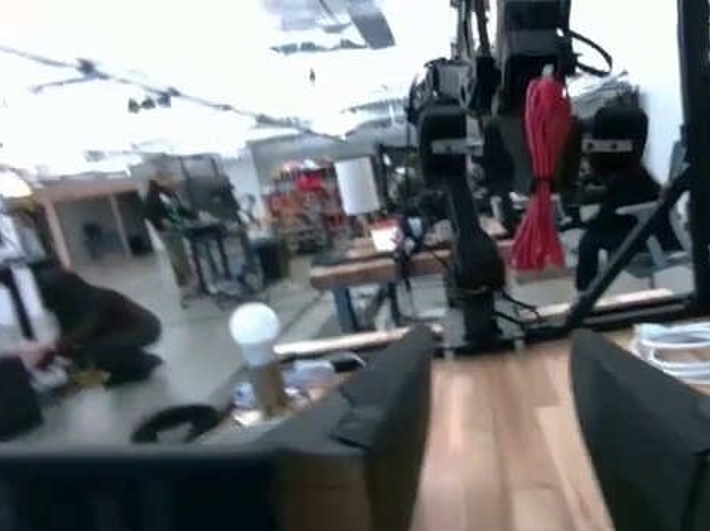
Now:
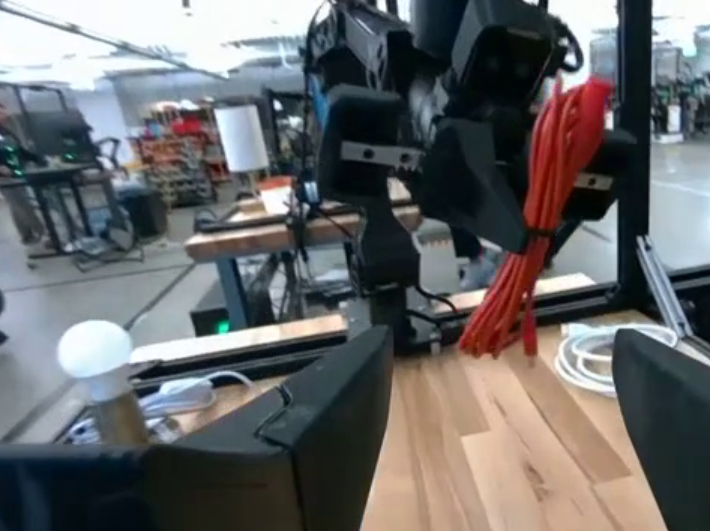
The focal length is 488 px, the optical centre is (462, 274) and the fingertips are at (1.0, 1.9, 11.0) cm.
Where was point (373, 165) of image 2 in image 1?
[452, 155]
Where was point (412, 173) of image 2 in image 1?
[477, 160]
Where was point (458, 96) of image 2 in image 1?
[503, 100]
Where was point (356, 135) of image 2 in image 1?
[440, 135]
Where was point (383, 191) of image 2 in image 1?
[460, 176]
